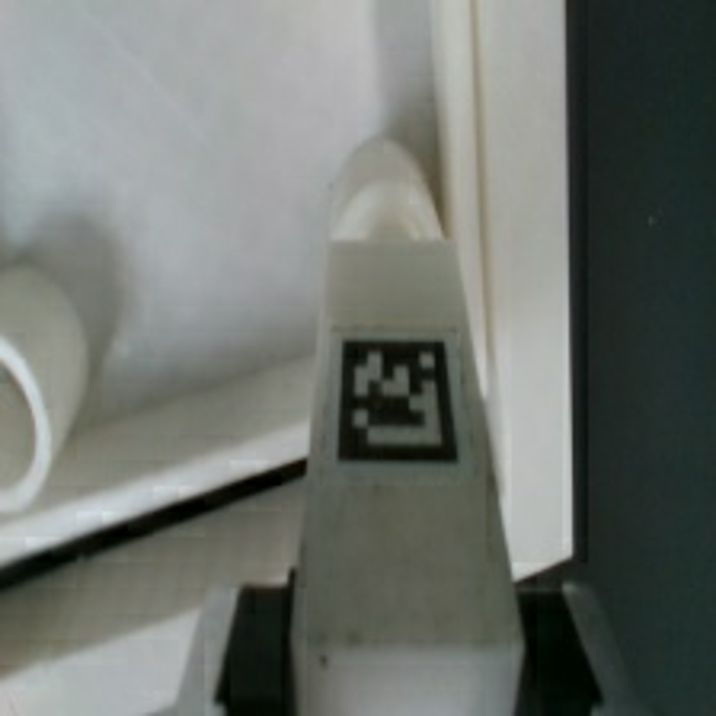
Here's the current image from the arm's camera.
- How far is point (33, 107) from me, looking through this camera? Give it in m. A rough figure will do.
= 0.15
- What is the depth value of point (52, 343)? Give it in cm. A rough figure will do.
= 16
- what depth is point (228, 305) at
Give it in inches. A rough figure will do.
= 7
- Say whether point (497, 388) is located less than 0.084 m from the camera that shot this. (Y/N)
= N
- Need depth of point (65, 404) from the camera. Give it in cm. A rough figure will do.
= 16
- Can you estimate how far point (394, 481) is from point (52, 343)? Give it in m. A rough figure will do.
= 0.13
